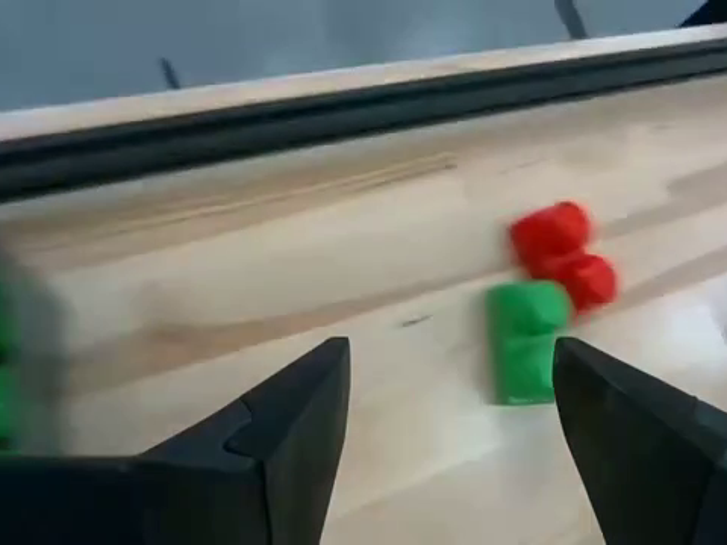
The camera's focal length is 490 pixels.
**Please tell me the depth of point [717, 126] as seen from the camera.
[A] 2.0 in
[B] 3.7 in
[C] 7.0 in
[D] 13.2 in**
D

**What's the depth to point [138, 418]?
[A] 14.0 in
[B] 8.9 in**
B

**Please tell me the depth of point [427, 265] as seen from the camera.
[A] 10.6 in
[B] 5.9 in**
A

